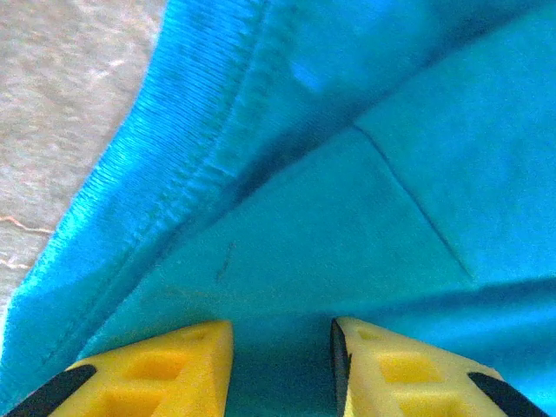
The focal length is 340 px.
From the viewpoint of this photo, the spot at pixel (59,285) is 8 cm away.
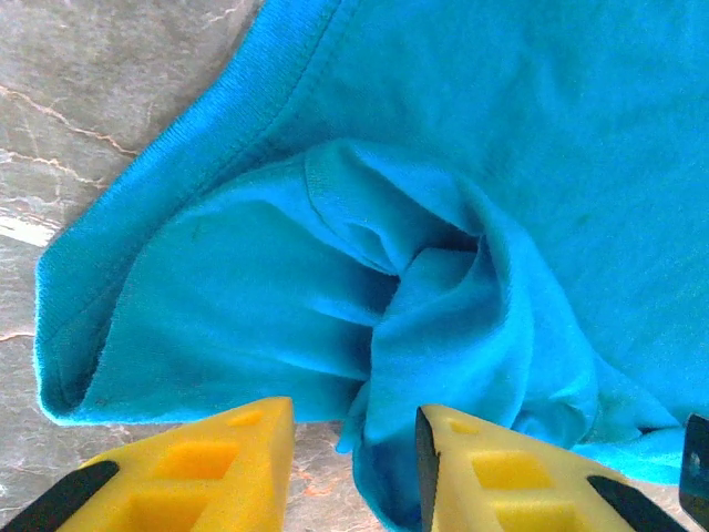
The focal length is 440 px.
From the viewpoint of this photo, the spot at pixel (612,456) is 24 cm away.
